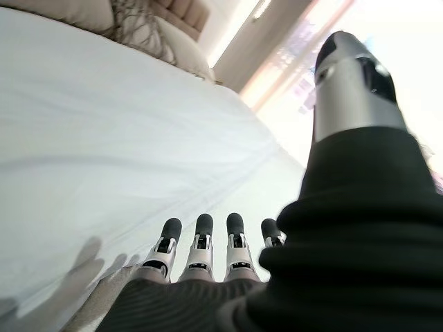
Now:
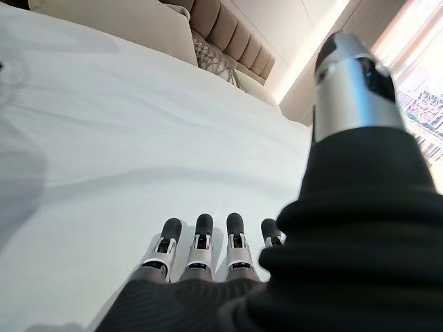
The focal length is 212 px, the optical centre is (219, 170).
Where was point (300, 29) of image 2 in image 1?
out of view
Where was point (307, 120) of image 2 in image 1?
[244, 79]
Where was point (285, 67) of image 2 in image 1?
[223, 20]
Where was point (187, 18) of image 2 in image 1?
out of view
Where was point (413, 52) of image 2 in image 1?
[338, 21]
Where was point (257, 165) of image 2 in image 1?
[123, 157]
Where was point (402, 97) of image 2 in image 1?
hidden
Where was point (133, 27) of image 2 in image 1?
out of view
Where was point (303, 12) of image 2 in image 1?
out of view
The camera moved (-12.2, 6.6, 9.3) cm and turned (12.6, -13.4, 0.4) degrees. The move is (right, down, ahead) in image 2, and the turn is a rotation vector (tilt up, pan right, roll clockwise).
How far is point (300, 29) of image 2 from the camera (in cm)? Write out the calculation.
In image 1: out of view, so can't triangulate
Depth: about 183.0 cm
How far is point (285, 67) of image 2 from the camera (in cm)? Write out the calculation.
In image 1: (223, 20)
Lens distortion: small
With the camera's turn undone = (223, 20) rotated by (-12.6, 13.4, -0.4) degrees = (270, 78)
Disparity in x = 270 - 285 = -15 px
Pixels from centre = 270 - 219 = 51 px
Depth = (focal length * move right - pixels from centre * move ahead) / disparity = (212 * (-12.2) - 51 * 9.3) / (-15) = (-2586.4 - 474.3) / (-15) = -3060.7 / (-15) = 204.0 cm
